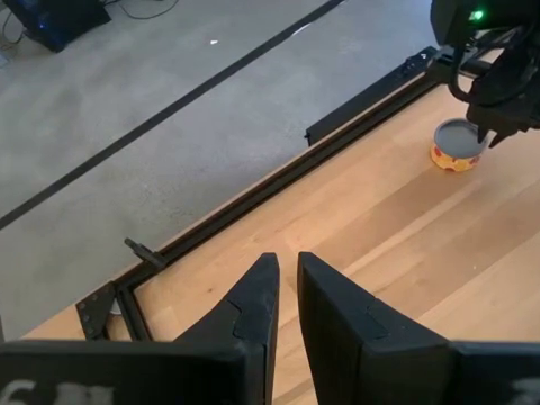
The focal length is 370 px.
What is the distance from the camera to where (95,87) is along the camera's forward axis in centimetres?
215.9

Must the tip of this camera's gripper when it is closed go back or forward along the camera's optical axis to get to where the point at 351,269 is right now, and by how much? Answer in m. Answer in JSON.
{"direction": "forward", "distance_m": 0.359}

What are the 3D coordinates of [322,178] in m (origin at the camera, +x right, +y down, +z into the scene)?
(0.075, -0.035, 0.538)

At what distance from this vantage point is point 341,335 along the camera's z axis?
0.222ft

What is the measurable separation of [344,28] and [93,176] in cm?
152.0

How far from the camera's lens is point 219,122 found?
1.81 meters

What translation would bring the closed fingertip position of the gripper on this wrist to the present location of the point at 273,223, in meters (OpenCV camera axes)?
(0.001, 0.010, 0.410)

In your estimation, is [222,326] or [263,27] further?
[263,27]

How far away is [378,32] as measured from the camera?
6.195ft

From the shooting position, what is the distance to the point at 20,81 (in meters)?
2.37

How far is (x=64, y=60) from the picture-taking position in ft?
7.76

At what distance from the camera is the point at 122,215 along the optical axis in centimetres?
165.4

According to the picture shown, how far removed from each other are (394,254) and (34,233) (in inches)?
71.39

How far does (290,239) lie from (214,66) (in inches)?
68.69

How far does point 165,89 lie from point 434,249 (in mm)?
1872

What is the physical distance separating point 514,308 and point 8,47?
132.72 inches

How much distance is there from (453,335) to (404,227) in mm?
138

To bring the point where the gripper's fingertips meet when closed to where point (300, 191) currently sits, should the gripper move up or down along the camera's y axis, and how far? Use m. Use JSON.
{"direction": "up", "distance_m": 0.035}

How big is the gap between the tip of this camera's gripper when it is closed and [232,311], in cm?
4.3

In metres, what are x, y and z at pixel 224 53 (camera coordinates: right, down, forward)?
(-0.261, -0.844, 2.055)

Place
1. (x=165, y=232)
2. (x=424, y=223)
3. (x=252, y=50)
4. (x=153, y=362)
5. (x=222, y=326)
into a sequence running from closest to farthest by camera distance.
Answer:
(x=153, y=362) < (x=222, y=326) < (x=424, y=223) < (x=165, y=232) < (x=252, y=50)

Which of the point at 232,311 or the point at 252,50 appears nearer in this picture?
the point at 232,311

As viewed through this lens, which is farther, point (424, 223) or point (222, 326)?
point (424, 223)

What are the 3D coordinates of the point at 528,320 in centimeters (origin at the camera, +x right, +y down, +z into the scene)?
(27.9, 12.8, 40.5)

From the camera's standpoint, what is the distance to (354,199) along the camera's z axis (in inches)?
20.14

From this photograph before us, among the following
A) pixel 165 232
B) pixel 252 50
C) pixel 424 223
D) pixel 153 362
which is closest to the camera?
pixel 153 362

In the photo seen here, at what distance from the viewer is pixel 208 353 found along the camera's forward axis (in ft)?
0.11
